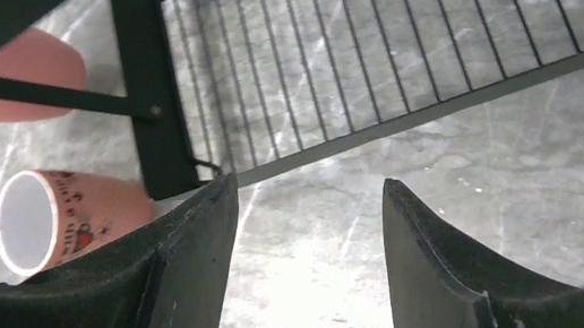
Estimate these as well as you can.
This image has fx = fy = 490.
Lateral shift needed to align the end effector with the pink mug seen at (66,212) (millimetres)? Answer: 161 millimetres left
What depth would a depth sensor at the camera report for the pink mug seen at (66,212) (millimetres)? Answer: 312 millimetres
